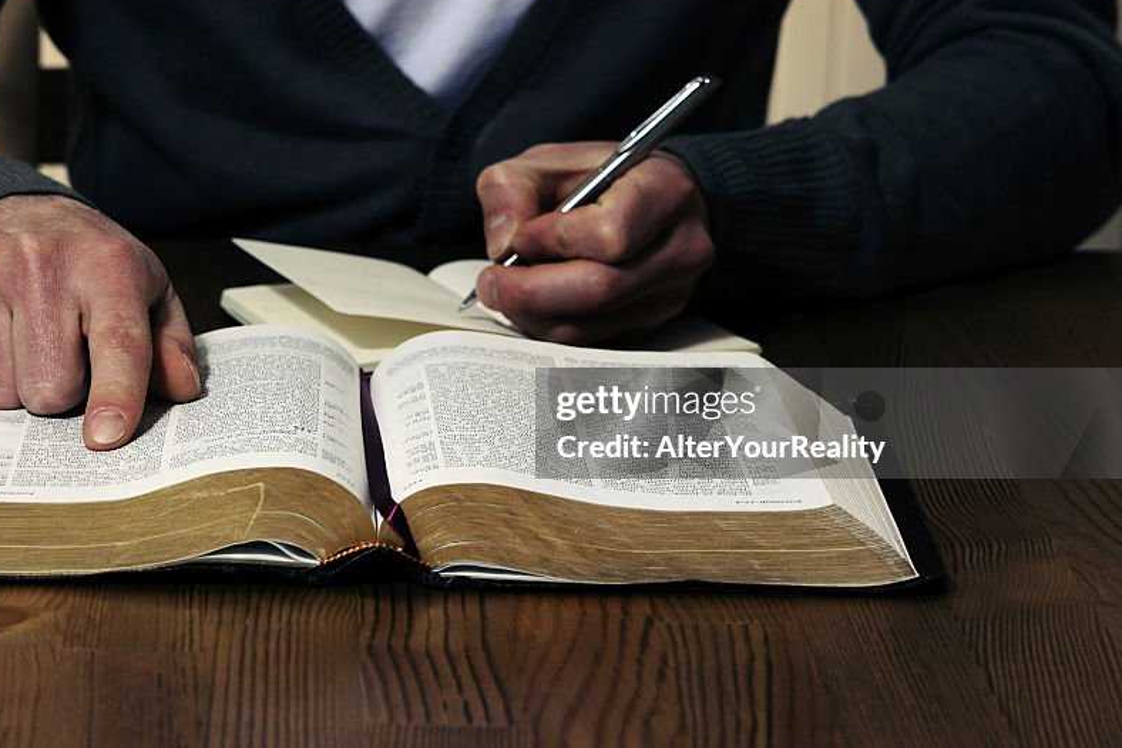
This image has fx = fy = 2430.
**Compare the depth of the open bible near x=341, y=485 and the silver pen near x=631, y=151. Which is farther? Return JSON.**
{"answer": "silver pen"}

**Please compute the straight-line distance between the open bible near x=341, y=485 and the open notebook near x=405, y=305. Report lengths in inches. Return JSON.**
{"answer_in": 7.4}

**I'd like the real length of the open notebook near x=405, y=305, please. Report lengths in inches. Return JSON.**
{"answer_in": 7.9}

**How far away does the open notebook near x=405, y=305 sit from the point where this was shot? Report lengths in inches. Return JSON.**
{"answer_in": 34.7}

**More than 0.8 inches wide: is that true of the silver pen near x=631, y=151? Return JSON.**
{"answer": false}

